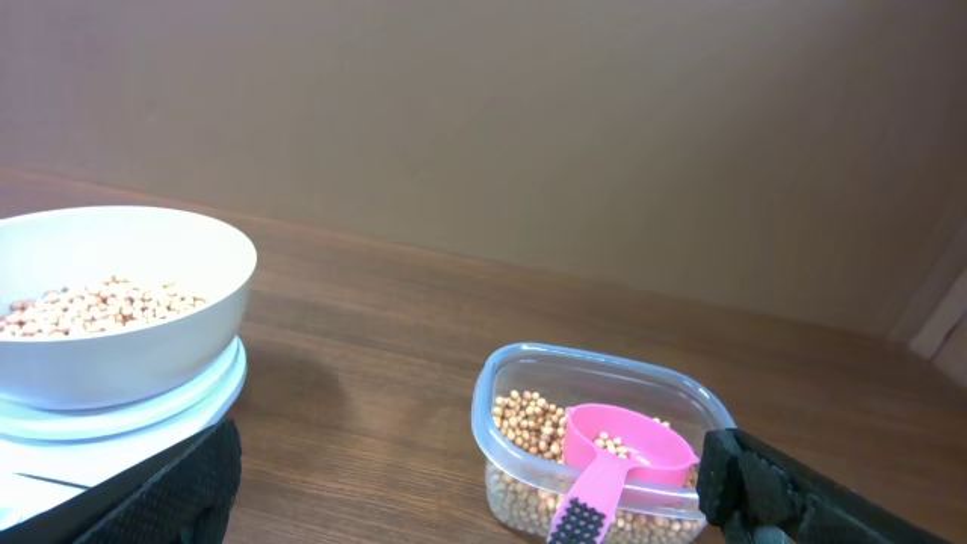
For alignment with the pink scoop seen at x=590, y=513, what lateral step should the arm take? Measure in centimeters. Right: 4.7 cm
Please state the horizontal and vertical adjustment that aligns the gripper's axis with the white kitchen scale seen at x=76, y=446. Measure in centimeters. Left: 21.8 cm; down: 12.4 cm
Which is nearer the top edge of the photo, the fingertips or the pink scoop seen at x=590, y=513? The fingertips
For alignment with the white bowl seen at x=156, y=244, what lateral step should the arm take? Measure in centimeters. Left: 24.2 cm
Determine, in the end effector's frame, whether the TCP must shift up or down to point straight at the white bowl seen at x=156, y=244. Down
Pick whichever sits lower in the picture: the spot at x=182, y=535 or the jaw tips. The spot at x=182, y=535
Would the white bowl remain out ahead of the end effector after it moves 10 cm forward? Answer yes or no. Yes
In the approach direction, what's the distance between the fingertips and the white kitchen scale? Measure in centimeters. 12.6 cm
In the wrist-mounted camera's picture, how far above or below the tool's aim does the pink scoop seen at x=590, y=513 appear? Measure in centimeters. Down: 10.9 cm
